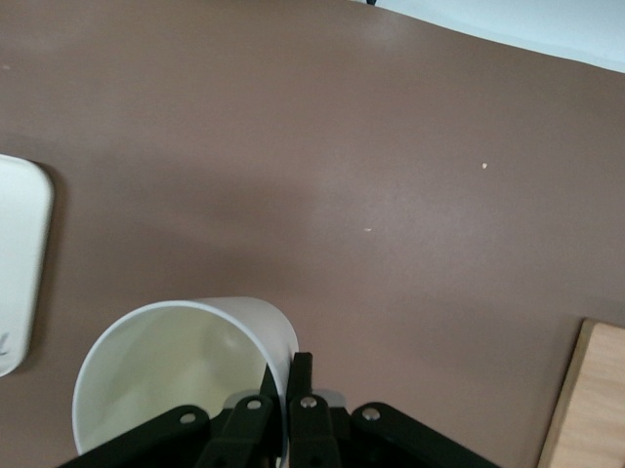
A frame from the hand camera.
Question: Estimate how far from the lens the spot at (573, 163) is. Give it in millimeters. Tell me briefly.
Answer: 358 millimetres, roughly.

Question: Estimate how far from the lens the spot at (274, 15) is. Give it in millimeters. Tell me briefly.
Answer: 354 millimetres, roughly.

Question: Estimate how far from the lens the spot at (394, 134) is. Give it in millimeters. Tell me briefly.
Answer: 360 millimetres, roughly.

